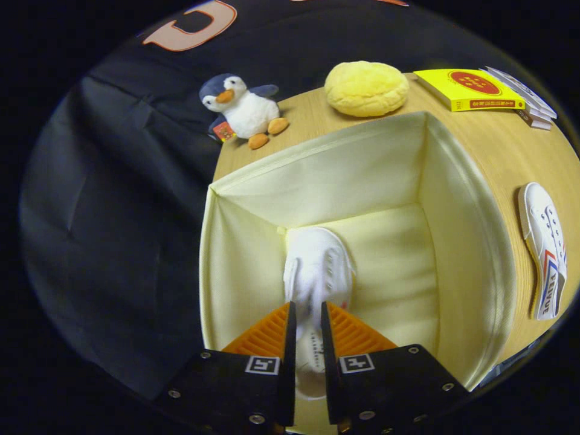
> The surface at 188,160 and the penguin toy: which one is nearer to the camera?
the penguin toy
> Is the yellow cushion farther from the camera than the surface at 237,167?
no
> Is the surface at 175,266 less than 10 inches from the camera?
no
